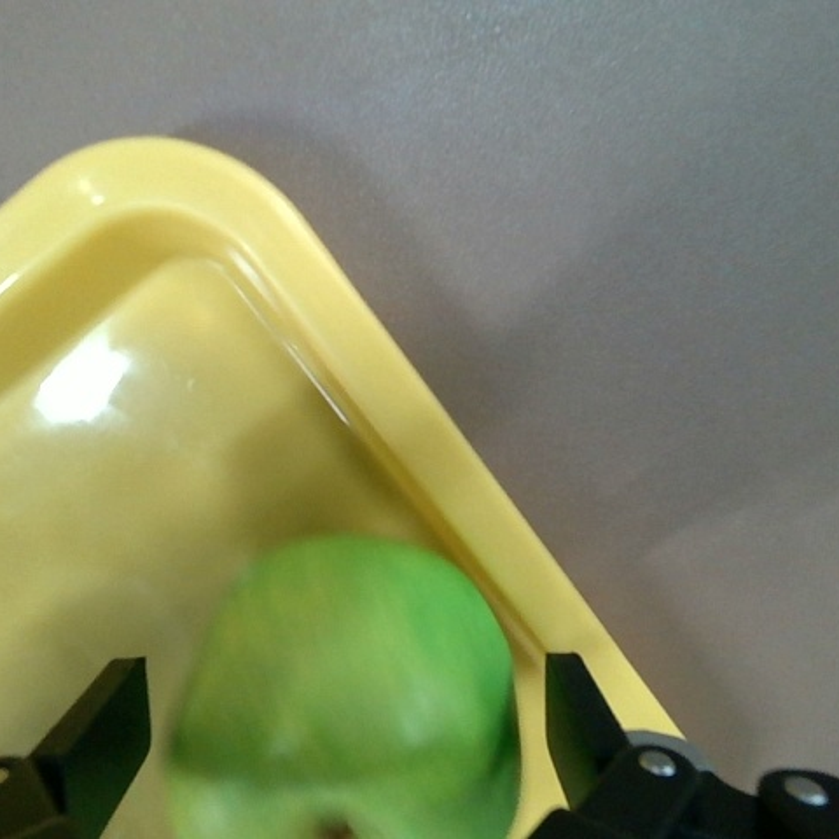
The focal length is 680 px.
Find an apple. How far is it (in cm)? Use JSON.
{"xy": [345, 698], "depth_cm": 12.6}
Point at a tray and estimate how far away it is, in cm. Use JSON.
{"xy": [39, 488], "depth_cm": 17.4}
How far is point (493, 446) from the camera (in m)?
0.18
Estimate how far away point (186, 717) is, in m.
0.13
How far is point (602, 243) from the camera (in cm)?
16.5
